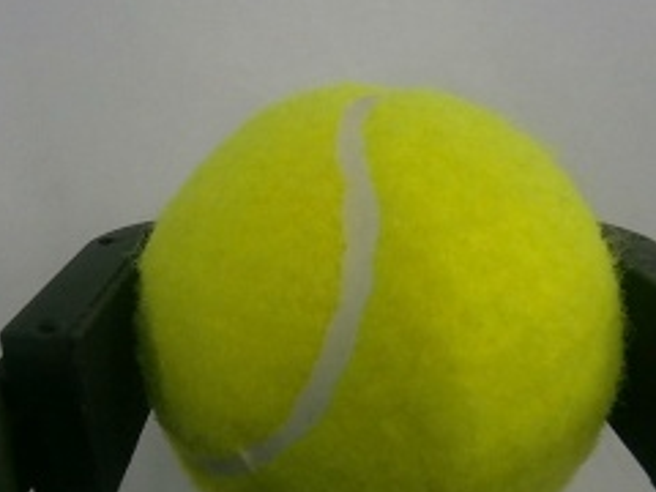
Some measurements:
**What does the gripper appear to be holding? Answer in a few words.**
a yellow tennis ball

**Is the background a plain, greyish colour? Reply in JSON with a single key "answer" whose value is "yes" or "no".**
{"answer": "yes"}

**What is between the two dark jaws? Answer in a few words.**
a tennis ball

**What is the distance between the spot at 280,247 and the ball @ 378,326, measured point to point?**
1.4 cm.

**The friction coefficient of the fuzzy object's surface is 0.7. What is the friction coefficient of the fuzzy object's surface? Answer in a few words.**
0.7

